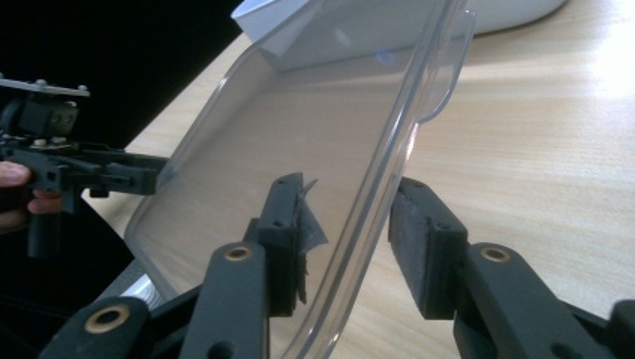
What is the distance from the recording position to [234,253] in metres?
0.073

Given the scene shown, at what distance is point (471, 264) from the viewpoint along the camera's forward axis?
0.068 metres

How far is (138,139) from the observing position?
0.512 metres

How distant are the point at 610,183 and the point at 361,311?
0.117 meters

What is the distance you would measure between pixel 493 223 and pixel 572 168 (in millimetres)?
42

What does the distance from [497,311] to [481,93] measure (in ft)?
0.580

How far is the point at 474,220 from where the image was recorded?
0.495 feet

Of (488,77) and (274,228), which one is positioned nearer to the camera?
(274,228)

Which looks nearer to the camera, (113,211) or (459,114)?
(459,114)

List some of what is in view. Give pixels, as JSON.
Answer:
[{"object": "box", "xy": [517, 12]}]

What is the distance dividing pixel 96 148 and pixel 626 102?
16.89 inches

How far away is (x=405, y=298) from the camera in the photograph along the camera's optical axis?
0.144m

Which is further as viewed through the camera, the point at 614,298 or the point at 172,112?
the point at 172,112

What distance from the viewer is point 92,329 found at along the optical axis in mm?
52

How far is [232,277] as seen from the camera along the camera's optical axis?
6.4 cm

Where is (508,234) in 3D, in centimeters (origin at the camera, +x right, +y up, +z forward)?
(8.2, -2.4, 13.9)

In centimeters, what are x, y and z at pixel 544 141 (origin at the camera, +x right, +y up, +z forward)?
(11.1, 1.8, 15.8)

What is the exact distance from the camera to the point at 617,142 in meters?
0.140
